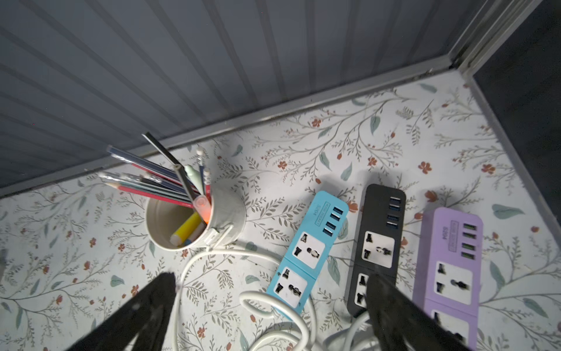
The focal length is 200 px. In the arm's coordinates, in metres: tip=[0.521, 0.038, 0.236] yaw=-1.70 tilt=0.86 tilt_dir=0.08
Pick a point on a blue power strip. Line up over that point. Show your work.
Blue power strip: pixel (307, 255)
Where the gripper would land: (304, 266)
Offset right in the picture ≈ 0.004 m
Offset up in the picture ≈ 0.013 m
Picture right, in the arm's axes = (cos(yaw), sin(yaw)) = (cos(-1.70), sin(-1.70)) = (-0.129, -0.992)
Picture up, in the arm's axes = (-sin(yaw), cos(yaw)) = (0.992, -0.129)
Move = offset right × picture right + offset up × picture up = 0.004 × (-0.129, -0.992) + 0.013 × (0.992, -0.129) = (0.012, -0.006) m
Target = tip + move = (0.521, 0.038) + (0.012, -0.006) = (0.533, 0.032) m
Length of the move = √(0.012² + (-0.006)²) = 0.013 m
Lined up before the move (within 0.02 m)? 0.013 < 0.02, so yes
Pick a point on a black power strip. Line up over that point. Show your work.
Black power strip: pixel (377, 243)
Where the gripper would land: (304, 266)
Offset right in the picture ≈ 0.093 m
Offset up in the picture ≈ 0.026 m
Picture right, in the arm's axes = (cos(yaw), sin(yaw)) = (cos(-1.70), sin(-1.70)) = (-0.129, -0.992)
Picture up, in the arm's axes = (-sin(yaw), cos(yaw)) = (0.992, -0.129)
Move = offset right × picture right + offset up × picture up = 0.093 × (-0.129, -0.992) + 0.026 × (0.992, -0.129) = (0.014, -0.096) m
Target = tip + move = (0.521, 0.038) + (0.014, -0.096) = (0.535, -0.058) m
Length of the move = √(0.014² + (-0.096)²) = 0.097 m
Lined up before the move (within 0.02 m)? 0.097 ≥ 0.02, so no
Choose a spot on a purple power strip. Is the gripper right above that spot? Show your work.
Purple power strip: pixel (452, 264)
Where the gripper would land: (304, 266)
Offset right in the picture ≈ 0.168 m
Offset up in the picture ≈ 0.005 m
Picture right, in the arm's axes = (cos(yaw), sin(yaw)) = (cos(-1.70), sin(-1.70)) = (-0.129, -0.992)
Picture up, in the arm's axes = (-sin(yaw), cos(yaw)) = (0.992, -0.129)
Move = offset right × picture right + offset up × picture up = 0.168 × (-0.129, -0.992) + 0.005 × (0.992, -0.129) = (-0.017, -0.167) m
Target = tip + move = (0.521, 0.038) + (-0.017, -0.167) = (0.504, -0.129) m
Length of the move = √((-0.017)² + (-0.167)²) = 0.168 m
Lined up (within 0.02 m)? 0.168 ≥ 0.02, so no
